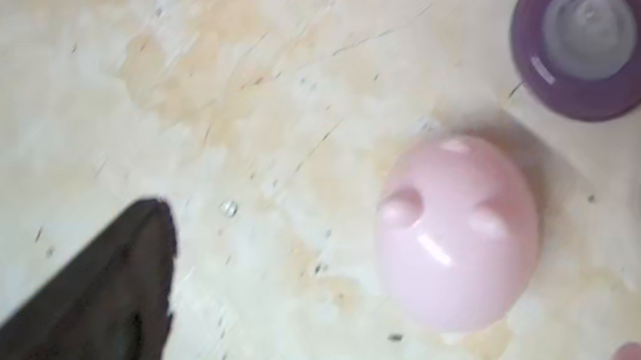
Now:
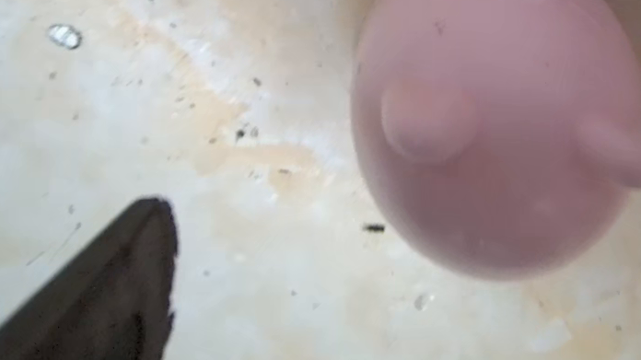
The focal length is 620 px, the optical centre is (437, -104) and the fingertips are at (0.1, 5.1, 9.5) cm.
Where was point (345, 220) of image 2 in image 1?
[378, 332]
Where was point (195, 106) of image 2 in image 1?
[293, 251]
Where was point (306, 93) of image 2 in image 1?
[355, 241]
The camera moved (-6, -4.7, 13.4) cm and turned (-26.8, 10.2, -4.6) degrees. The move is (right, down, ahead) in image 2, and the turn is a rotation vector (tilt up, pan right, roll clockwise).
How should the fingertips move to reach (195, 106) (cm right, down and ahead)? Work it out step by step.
Same point in image 1: (293, 251)
Lens distortion: small, but non-square pixels can throw off triangulation
Depth by eye: about 15.8 cm
Right of the camera: about -6.2 cm
Down from the camera: about 5.0 cm
From the fingertips = (right, down, depth) - fingertips = (-6.2, 5.0, 15.8) - (0.1, 5.1, 9.5) = (-6.3, -0.1, 6.3) cm
Between the fingers? no
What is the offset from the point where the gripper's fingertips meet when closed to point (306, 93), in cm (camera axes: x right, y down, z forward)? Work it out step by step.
Same point in image 1: (355, 241)
Lens distortion: small, but non-square pixels can throw off triangulation
Depth by eye: about 15.9 cm
Right of the camera: about -3.4 cm
Down from the camera: about 4.7 cm
From the fingertips = (right, down, depth) - fingertips = (-3.4, 4.7, 15.9) - (0.1, 5.1, 9.5) = (-3.5, -0.4, 6.4) cm
Between the fingers? no
